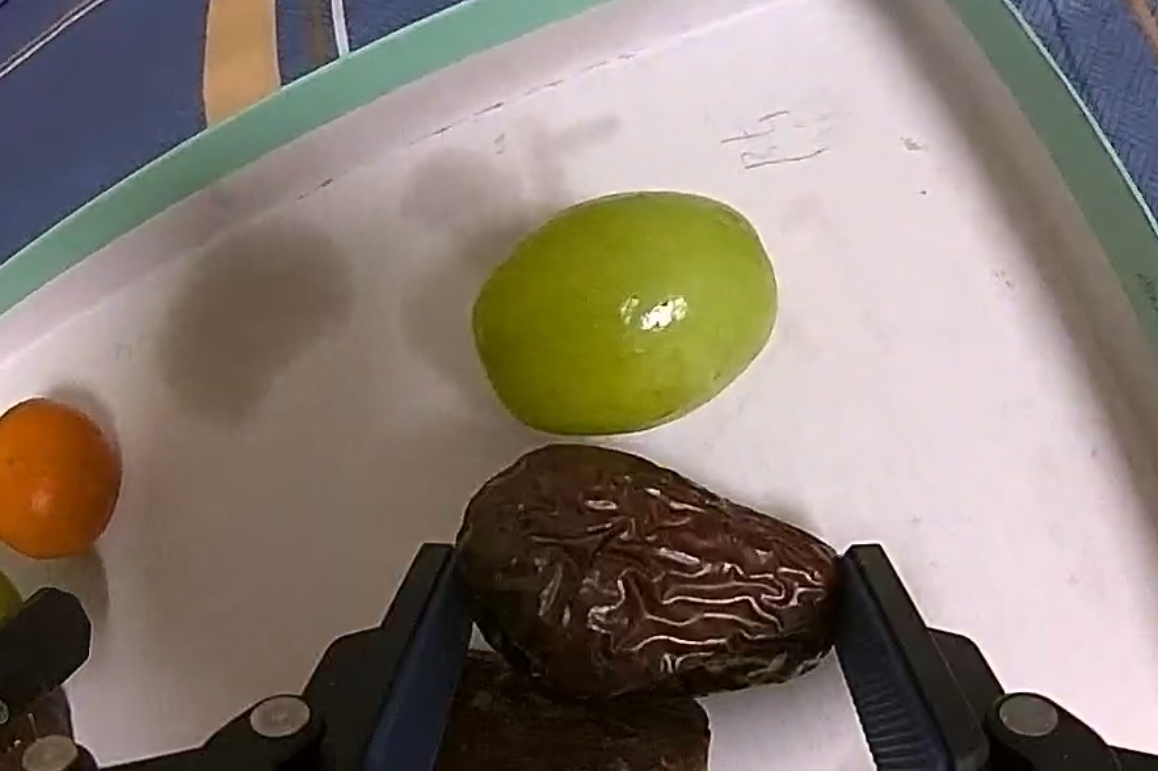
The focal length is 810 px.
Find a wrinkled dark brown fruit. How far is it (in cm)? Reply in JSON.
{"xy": [607, 569], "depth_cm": 10.4}
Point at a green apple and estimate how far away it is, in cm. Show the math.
Location: (630, 310)
Edge pixels: (484, 368), (767, 255)
Size in pixels = √((767 - 484)² + (368 - 255)²) = 305 px
Actual size ≈ 4.9 cm
Distance from the camera = focal length · actual size / size in pixels = 810 · 4.9 / 305 = 13.0 cm
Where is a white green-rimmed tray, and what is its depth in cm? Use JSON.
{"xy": [986, 386], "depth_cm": 13.9}
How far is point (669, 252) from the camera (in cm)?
12.2
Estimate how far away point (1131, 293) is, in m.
0.12
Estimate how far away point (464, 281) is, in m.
0.17
